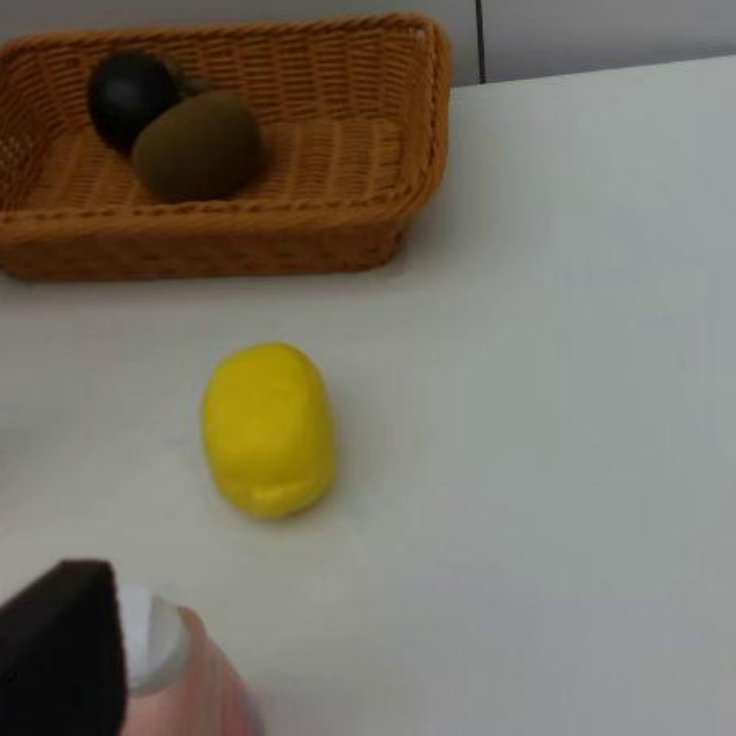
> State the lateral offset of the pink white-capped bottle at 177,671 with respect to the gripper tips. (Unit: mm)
76 mm left.
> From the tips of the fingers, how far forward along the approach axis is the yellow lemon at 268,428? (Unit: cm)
26.8 cm.
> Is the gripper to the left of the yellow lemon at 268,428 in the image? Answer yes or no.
No.
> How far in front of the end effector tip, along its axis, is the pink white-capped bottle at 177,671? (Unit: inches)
5.5 in.
